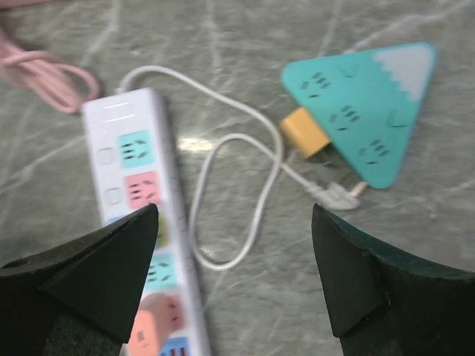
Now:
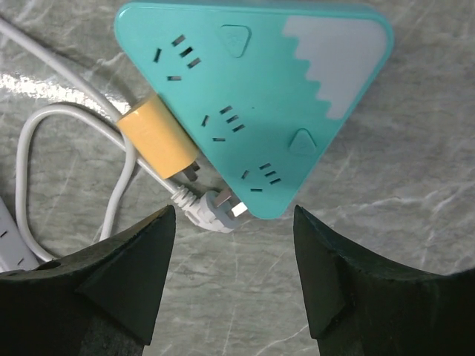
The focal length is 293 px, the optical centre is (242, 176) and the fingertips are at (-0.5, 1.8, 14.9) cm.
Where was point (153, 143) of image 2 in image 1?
[304, 129]
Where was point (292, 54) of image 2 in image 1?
[381, 69]
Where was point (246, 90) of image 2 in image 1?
[356, 94]
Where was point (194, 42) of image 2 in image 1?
[325, 74]
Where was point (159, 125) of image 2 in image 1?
[308, 119]
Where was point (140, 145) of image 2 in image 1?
[299, 132]
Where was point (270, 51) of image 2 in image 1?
[368, 70]
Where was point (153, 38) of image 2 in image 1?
[302, 77]
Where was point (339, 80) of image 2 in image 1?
[411, 77]
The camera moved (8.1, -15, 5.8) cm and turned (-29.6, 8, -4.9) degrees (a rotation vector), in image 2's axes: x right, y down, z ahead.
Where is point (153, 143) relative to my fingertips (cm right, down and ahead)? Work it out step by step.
In image 1: (304, 129)
Lens distortion: small
Without the rotation = (304, 129) rotated by (29.6, -8, 4.9) degrees = (284, -49)
Parallax in y = -49 - 143 = -192 px
Pixels from centre = -49 - 176 = -225 px
Depth = (focal length · move down - pixels from centre · move ahead) / parallax = (293 · (-15) - (-225) · 5.8) / (-192) = (-4395 - (-1305)) / (-192) = -3090 / (-192) = 16.1 cm
Right of the camera = (x - centre x) · depth / focal length = (153 - 242) · 16.1 / 293 = -4.9 cm
Down from the camera = (y - centre y) · depth / focal length = (143 - 176) · 16.1 / 293 = -1.8 cm
From the fingertips = (right, down, depth) - fingertips = (-4.9, -1.8, 16.1) - (-0.5, 1.8, 14.9) = (-4.4, -3.6, 1.2) cm
Between the fingers? no
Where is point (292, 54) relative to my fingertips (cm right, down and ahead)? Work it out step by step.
In image 1: (381, 69)
Lens distortion: small
Without the rotation = (381, 69) rotated by (29.6, -8, 4.9) degrees = (397, -131)
Parallax in y = -131 - 54 = -185 px
Pixels from centre = -131 - 176 = -307 px
Depth = (focal length · move down - pixels from centre · move ahead) / parallax = (293 · (-15) - (-307) · 5.8) / (-185) = (-4395 - (-1780.6)) / (-185) = -2614.4 / (-185) = 14.1 cm
Right of the camera = (x - centre x) · depth / focal length = (292 - 242) · 14.1 / 293 = 2.4 cm
Down from the camera = (y - centre y) · depth / focal length = (54 - 176) · 14.1 / 293 = -5.9 cm
From the fingertips = (right, down, depth) - fingertips = (2.4, -5.9, 14.1) - (-0.5, 1.8, 14.9) = (2.9, -7.7, -0.8) cm
Between the fingers? no
